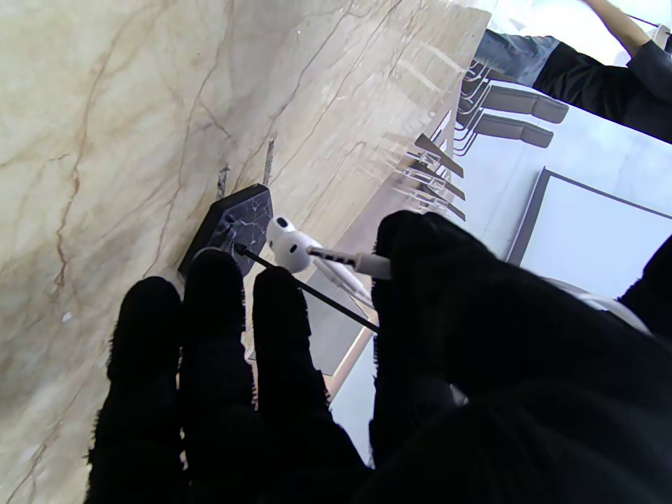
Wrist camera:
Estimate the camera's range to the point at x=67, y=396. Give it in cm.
Close to 21.2 cm.
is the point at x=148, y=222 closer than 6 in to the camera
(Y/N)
N.
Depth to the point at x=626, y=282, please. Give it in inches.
33.1 in from the camera.
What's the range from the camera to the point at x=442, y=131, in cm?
Estimated at 108.1 cm.
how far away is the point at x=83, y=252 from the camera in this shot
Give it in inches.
The point at x=83, y=252 sits about 6.7 in away.
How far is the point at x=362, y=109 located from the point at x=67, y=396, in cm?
Best guess: 36.4 cm.
